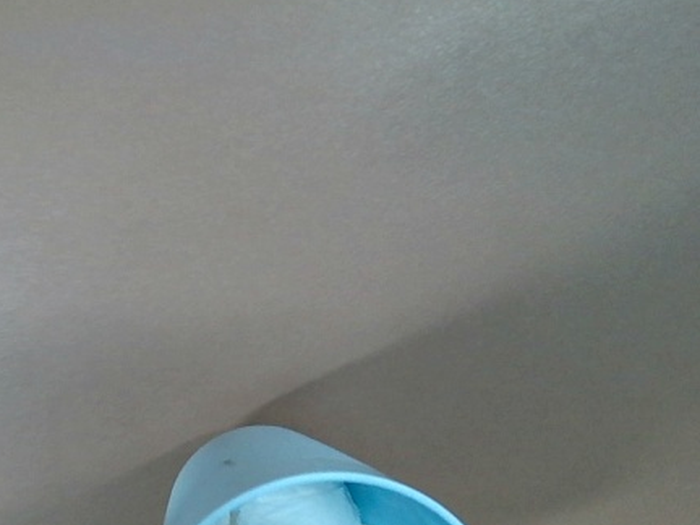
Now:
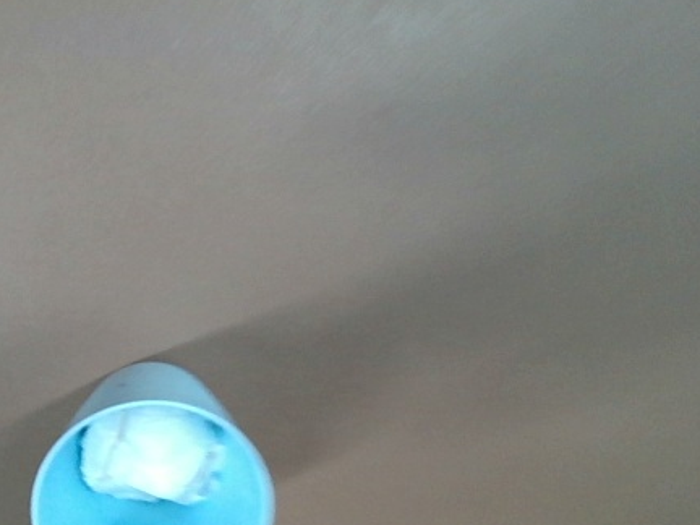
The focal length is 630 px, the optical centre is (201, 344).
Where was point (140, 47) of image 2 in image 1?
[225, 6]
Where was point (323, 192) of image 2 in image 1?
[490, 167]
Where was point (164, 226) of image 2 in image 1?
[273, 235]
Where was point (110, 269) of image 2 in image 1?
[208, 297]
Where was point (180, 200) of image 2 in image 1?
[292, 199]
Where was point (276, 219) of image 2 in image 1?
[425, 212]
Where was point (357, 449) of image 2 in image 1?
[560, 517]
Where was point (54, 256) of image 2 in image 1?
[137, 286]
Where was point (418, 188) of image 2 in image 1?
[637, 146]
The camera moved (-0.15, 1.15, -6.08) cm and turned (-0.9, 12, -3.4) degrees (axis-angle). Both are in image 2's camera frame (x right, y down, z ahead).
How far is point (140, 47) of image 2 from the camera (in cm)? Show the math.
Same point in image 1: (225, 6)
Lens distortion: small
Corrected for the turn = (225, 6) rotated by (0.9, -12, 3.4) degrees = (113, -13)
Disparity in y = -13 - 47 = -60 px
Pixels from centre = -13 - 344 = -357 px
Depth = (focal length · move down - pixels from centre · move ahead) / disparity = (630 · 1.15 - (-357) · (-6.08)) / (-60) = (724.5 - 2170.56) / (-60) = -1446.06 / (-60) = 24.1 cm
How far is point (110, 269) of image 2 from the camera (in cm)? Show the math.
Same point in image 1: (208, 297)
Lens distortion: small
Corrected for the turn = (208, 297) rotated by (0.9, -12, 3.4) degrees = (78, 283)
Disparity in x = 78 - 110 = -32 px
Pixels from centre = 78 - 201 = -123 px
Depth = (focal length · move right - pixels from centre · move ahead) / disparity = (630 · (-0.15) - (-123) · (-6.08)) / (-32) = (-94.5 - 747.84) / (-32) = -842.34 / (-32) = 26.3 cm
